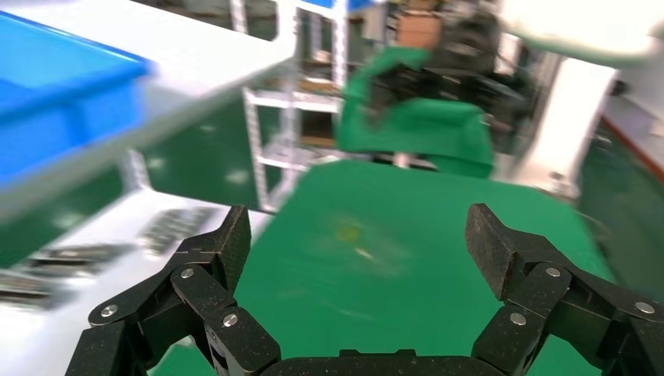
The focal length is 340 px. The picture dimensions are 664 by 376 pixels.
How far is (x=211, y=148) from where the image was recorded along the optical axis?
8.380 ft

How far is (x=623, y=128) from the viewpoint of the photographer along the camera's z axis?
277.6cm

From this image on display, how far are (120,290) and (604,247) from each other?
214.8 centimetres

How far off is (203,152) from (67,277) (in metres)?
1.962

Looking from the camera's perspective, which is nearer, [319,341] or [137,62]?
[137,62]

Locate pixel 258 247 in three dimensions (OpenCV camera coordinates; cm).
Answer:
(-12.6, 9.3, 57.3)

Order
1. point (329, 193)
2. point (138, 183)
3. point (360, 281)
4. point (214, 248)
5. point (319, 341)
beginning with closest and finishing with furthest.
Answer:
1. point (214, 248)
2. point (319, 341)
3. point (360, 281)
4. point (329, 193)
5. point (138, 183)

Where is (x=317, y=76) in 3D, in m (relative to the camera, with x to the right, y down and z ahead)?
(-0.073, -0.549, 1.612)

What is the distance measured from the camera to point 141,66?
0.301m

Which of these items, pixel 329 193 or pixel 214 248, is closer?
pixel 214 248

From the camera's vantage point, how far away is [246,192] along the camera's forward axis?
207.3 cm

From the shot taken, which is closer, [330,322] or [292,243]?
[330,322]

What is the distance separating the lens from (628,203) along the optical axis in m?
2.132

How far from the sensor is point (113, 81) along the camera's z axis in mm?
282

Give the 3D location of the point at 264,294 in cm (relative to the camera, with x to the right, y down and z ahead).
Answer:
(-9.9, 14.8, 49.0)

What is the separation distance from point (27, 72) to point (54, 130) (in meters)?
0.187

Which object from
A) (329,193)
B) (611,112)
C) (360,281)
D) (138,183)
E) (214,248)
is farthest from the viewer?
(611,112)

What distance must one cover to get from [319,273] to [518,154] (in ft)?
5.035

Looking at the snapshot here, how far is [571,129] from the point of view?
1409 mm

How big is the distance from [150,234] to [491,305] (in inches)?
26.39

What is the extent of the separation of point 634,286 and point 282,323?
183.7 centimetres

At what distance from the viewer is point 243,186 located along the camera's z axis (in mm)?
2127

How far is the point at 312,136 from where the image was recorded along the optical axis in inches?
72.86
